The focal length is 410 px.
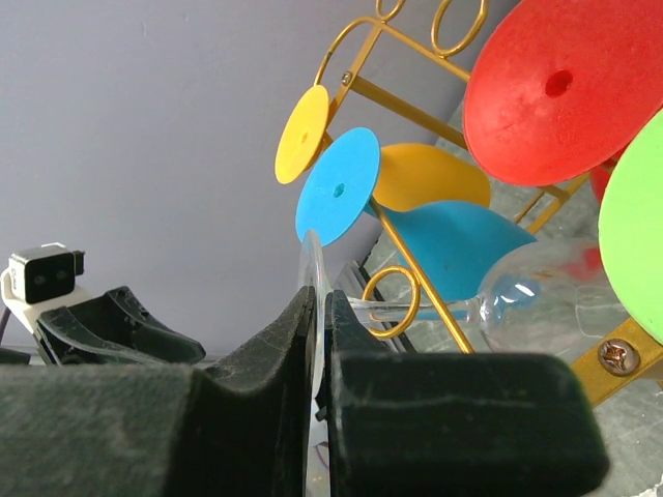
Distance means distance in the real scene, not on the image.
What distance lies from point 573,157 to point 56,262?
0.388m

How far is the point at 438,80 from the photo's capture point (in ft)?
2.167

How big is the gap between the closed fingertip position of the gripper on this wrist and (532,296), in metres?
0.090

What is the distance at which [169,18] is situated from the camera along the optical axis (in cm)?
49.1

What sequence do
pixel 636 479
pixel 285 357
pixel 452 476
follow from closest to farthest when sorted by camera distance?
1. pixel 452 476
2. pixel 285 357
3. pixel 636 479

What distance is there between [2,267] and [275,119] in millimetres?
461

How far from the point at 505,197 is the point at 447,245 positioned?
0.333 m

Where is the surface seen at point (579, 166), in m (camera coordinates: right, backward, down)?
(0.074, -0.125, -0.025)

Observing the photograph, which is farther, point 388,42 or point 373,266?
point 373,266

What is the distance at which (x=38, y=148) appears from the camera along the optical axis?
0.524 metres

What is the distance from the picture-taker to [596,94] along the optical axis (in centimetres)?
12.5

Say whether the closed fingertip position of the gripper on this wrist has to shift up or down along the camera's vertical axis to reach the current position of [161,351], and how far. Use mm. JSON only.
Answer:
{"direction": "down", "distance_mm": 74}

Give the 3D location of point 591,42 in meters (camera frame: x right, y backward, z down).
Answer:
(0.080, -0.129, -0.065)

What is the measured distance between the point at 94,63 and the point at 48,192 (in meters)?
0.194

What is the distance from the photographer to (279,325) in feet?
0.341

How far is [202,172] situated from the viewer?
61.9 centimetres

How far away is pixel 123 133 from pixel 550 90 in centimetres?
55.7

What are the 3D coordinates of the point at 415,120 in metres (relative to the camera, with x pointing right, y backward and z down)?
(0.058, -0.309, -0.095)

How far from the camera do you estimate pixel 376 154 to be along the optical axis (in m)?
0.213

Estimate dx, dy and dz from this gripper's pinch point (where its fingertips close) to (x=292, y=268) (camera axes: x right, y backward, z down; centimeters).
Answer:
(-8.7, -64.1, 2.8)

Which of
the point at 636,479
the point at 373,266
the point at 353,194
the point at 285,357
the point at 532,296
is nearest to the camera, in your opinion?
the point at 285,357

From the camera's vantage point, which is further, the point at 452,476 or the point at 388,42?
the point at 388,42

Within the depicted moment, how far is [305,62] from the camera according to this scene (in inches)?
22.66

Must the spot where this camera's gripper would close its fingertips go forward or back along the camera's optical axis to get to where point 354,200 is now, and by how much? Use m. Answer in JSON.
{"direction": "forward", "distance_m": 0.067}

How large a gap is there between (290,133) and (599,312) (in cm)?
23.9

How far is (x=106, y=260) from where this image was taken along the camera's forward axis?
652 mm

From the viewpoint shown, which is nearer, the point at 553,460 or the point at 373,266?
the point at 553,460
